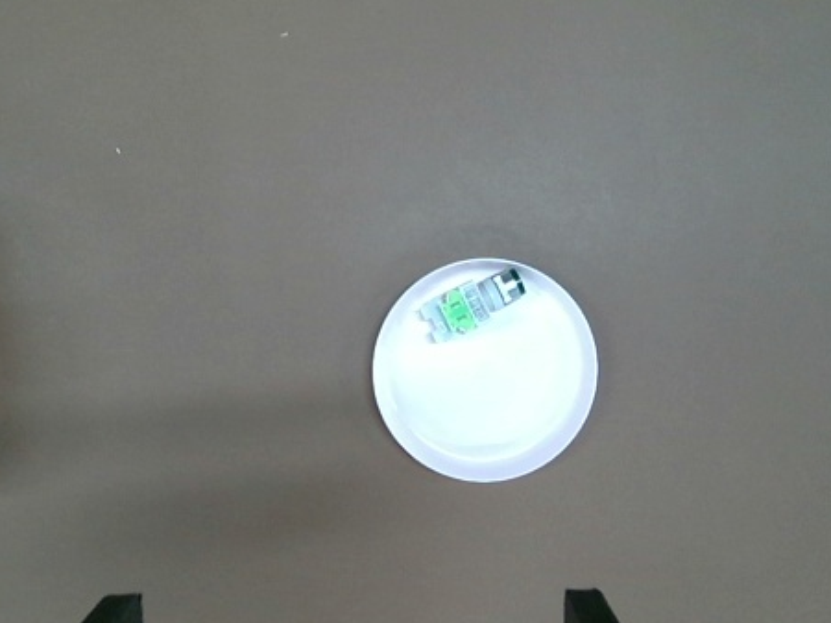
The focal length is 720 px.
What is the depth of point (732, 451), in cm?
60.7
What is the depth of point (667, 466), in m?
0.608
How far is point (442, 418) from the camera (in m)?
0.603
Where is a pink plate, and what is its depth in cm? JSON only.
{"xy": [488, 426], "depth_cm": 60.4}
